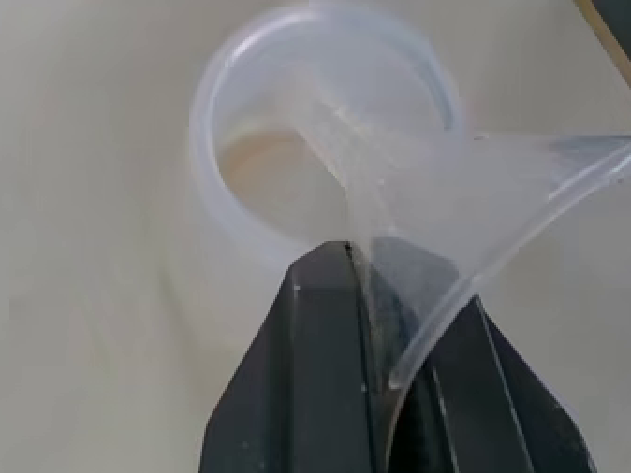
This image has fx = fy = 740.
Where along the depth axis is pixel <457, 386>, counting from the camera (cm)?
6.6 cm.
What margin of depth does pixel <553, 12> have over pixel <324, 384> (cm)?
20.8 cm.
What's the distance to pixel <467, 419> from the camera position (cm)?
6.3 cm.
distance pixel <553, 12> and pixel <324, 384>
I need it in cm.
24.5 cm.
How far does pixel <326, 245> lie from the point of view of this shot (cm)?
8.8 cm.
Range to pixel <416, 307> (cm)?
7.3 cm.
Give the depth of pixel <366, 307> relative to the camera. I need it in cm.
7.4 cm.
